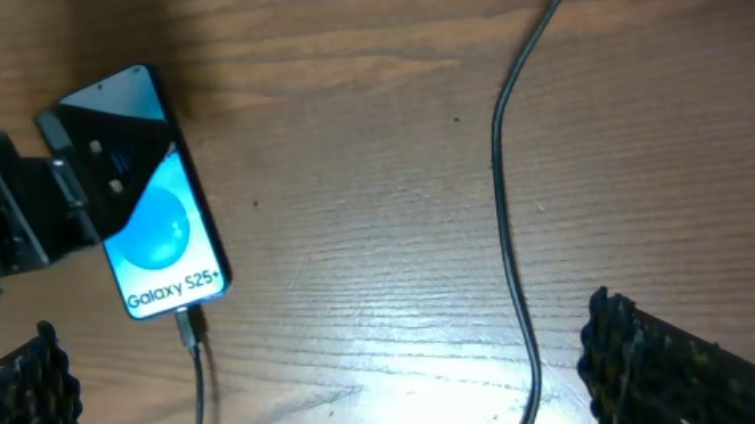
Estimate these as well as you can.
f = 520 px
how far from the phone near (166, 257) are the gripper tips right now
25.9 cm

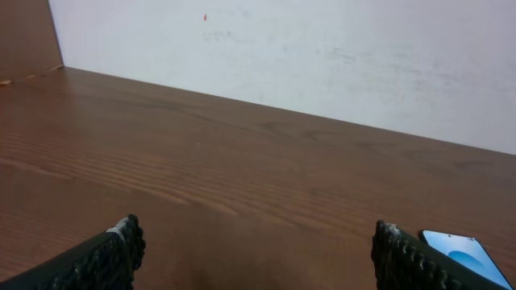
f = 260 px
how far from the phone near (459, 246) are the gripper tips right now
34.4 cm

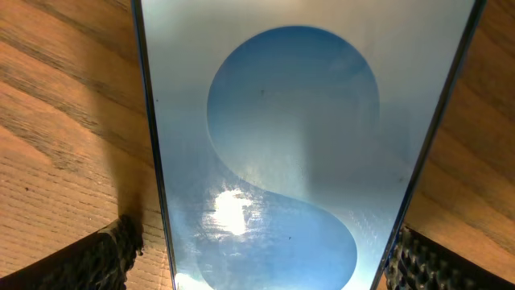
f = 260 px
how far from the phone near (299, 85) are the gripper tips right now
5.7 cm

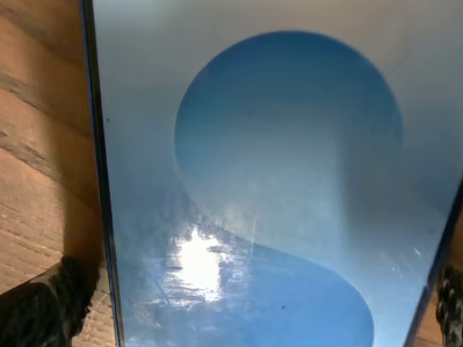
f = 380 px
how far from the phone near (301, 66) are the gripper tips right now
5.7 cm

